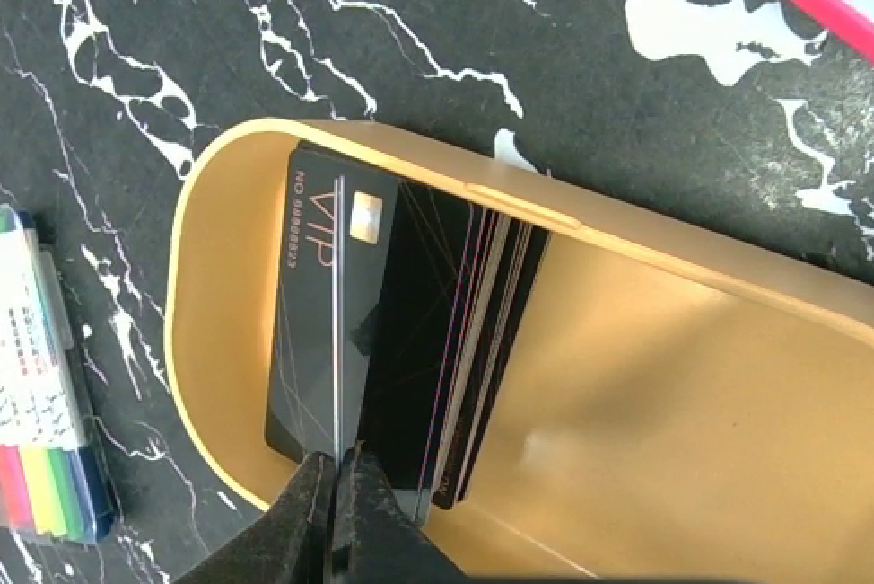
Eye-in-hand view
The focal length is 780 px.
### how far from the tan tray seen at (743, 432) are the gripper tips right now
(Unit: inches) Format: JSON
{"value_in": 3.6}

